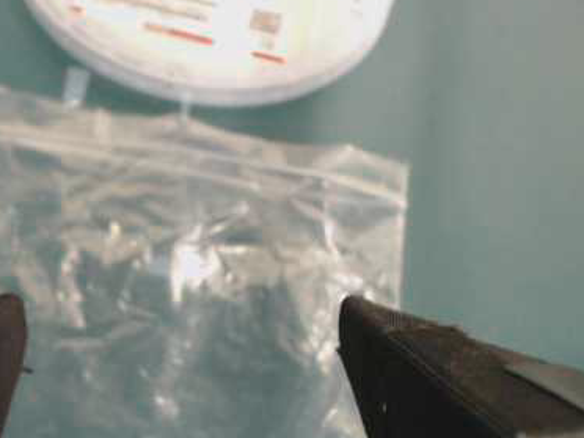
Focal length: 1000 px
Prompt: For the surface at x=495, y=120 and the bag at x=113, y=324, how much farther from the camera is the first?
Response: roughly 9 cm

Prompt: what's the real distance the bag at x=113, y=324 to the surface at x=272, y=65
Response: roughly 14 cm

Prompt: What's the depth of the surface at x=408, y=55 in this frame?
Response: roughly 45 cm

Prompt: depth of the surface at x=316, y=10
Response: roughly 45 cm

